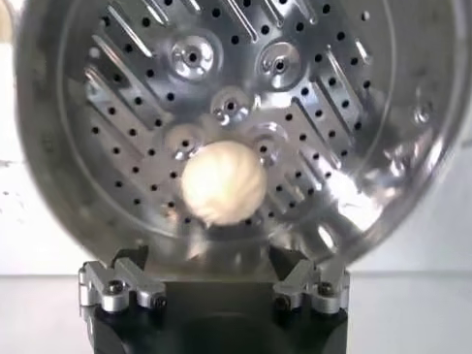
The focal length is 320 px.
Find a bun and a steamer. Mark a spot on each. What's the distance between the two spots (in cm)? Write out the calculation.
Bun: at (222, 183), depth ≈ 26.1 cm
Steamer: at (385, 182), depth ≈ 26.3 cm
Difference across the image ≈ 13.6 cm
Depth difference = 26.3 - 26.1 = 0.2 cm
Straight-line distance = √(difference across the image² + depth difference²) = √(13.6² + 0.2²) = 13.6 cm
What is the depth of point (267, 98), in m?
0.269
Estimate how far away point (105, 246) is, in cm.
26.4
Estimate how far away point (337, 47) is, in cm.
25.5
